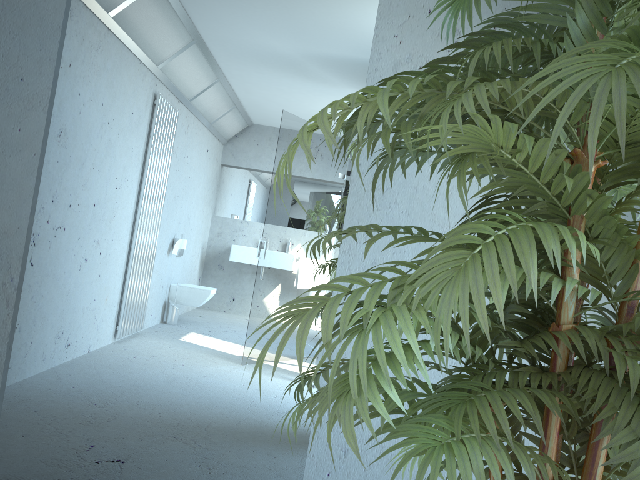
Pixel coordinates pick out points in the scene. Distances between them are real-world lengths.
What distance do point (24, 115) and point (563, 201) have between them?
1.86m

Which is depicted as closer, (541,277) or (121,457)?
(541,277)

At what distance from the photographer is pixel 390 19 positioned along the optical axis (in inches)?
76.7

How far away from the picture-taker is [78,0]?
1987 mm

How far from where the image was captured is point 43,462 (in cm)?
195

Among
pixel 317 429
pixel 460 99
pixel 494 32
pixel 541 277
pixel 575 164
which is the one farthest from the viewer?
pixel 317 429

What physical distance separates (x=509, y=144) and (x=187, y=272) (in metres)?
1.44

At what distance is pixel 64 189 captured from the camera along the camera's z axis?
1972 millimetres

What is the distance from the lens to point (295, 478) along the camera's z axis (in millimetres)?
1934

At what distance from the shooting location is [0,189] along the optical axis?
77.1 inches

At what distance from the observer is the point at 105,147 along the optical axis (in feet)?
6.47

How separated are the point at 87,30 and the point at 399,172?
1.22 metres

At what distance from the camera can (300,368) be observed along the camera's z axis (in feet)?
2.20

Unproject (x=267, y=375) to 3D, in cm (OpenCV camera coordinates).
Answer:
(-19, 48, 194)

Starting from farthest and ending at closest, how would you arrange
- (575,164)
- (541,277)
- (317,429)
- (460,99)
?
(317,429)
(575,164)
(541,277)
(460,99)

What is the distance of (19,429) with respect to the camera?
195 centimetres

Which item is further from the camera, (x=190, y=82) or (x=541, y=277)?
(x=190, y=82)

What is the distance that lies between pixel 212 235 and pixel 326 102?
0.62m

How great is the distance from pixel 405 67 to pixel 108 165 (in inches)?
43.6

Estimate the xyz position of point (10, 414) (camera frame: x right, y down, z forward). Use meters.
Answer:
(-1.09, 0.61, 1.96)

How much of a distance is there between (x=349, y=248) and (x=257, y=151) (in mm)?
474

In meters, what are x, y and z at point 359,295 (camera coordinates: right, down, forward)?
(0.05, 0.07, 0.72)

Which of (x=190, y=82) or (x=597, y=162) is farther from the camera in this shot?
(x=190, y=82)
